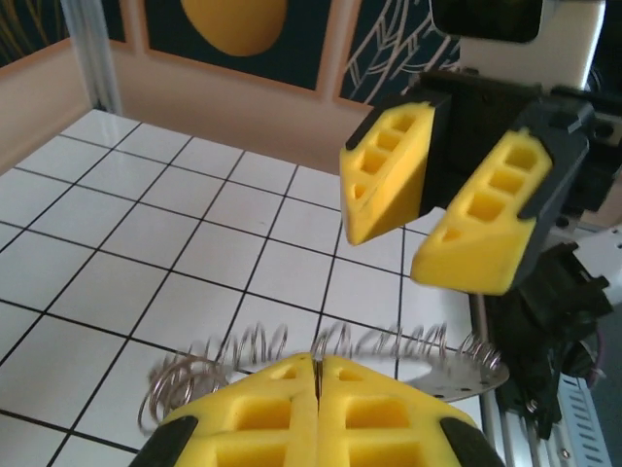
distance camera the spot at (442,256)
Roughly 12.6 cm
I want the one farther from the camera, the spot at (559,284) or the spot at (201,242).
The spot at (201,242)
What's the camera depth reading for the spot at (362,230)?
Roughly 14.8 cm
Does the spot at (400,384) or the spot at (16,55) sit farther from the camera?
The spot at (16,55)
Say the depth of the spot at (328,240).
Roughly 57.5 cm
